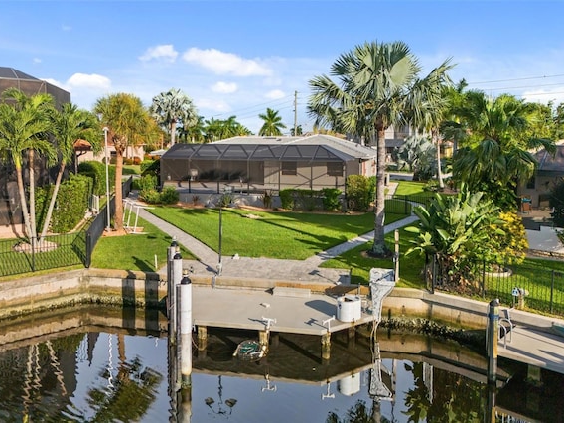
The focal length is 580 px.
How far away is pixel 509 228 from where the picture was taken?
18.9 metres

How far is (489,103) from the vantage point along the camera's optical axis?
2118cm

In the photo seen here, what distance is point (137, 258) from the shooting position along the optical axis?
21129mm

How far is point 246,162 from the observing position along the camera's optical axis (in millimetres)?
42425

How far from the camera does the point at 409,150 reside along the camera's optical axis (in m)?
61.1

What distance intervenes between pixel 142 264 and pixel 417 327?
9.70 metres

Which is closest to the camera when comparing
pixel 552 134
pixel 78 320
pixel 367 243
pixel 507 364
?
pixel 507 364

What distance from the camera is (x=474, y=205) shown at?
17875 mm

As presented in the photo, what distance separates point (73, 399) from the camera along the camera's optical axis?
42.6ft

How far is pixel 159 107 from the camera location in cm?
6399

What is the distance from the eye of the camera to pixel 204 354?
15.4 m

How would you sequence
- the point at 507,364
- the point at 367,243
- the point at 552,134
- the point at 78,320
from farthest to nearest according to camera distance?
the point at 552,134
the point at 367,243
the point at 78,320
the point at 507,364

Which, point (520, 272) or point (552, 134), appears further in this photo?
point (552, 134)

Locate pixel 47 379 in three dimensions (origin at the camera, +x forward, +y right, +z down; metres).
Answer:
(13.97, -5.70, 4.09)

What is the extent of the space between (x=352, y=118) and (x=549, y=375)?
1070 centimetres

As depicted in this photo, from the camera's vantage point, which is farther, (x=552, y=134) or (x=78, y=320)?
(x=552, y=134)

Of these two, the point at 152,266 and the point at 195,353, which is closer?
the point at 195,353

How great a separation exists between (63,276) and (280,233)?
10025 millimetres

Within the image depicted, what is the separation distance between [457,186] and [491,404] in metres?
13.3

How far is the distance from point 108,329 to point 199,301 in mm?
2936

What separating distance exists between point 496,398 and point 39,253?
52.6ft

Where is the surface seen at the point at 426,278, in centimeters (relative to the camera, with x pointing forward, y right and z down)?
(1757, 440, 204)

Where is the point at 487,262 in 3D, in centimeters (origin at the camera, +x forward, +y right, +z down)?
(1702, 604, 151)
